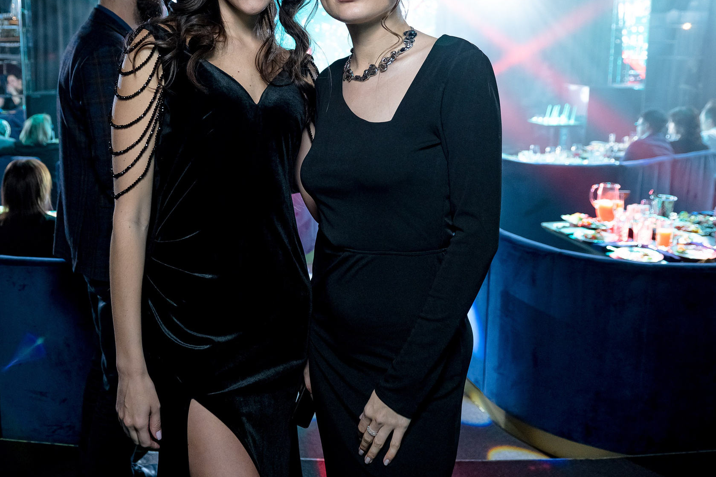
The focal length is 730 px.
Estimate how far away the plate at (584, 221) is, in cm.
385.1
